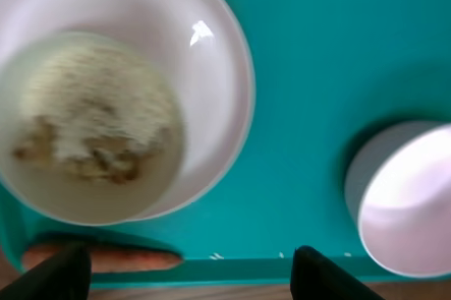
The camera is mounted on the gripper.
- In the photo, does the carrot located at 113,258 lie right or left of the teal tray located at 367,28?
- Left
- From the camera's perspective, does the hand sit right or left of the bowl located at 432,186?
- Left
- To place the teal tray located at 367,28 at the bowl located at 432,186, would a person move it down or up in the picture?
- Down
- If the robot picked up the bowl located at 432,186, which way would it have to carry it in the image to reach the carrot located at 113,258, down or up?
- Down
